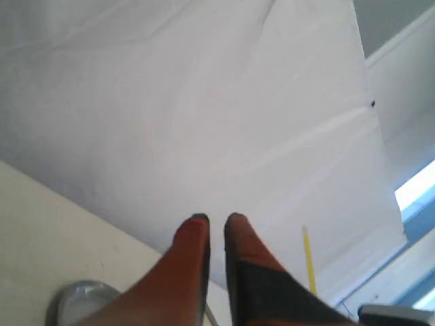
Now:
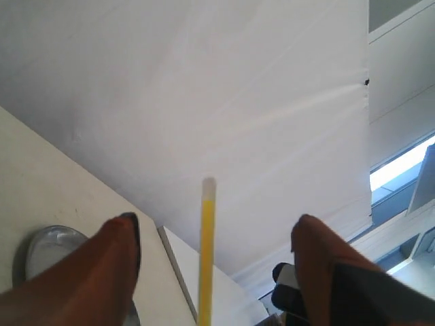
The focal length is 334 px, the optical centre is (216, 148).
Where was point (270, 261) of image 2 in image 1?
hidden
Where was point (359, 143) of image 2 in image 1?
[377, 162]
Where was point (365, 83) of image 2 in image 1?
[371, 105]
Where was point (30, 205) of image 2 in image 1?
[58, 263]
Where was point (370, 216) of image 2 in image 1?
[404, 233]
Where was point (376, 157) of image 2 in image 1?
[398, 174]
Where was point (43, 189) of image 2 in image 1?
[69, 246]
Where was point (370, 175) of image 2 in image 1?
[395, 192]
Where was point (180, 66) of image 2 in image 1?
[187, 111]
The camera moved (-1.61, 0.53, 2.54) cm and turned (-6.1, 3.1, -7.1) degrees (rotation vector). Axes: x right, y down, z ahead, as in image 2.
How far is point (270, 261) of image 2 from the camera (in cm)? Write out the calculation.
In image 1: hidden, so can't triangulate
Estimated depth ~ 219.3 cm
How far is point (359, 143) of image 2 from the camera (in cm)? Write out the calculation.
In image 1: (377, 162)
Lens distortion: small
Corrected for the turn = (377, 162) rotated by (6.1, -3.1, 7.1) degrees = (354, 145)
Shift in x = 354 - 359 = -5 px, too small to triangulate
Estimated depth ~ 166.7 cm
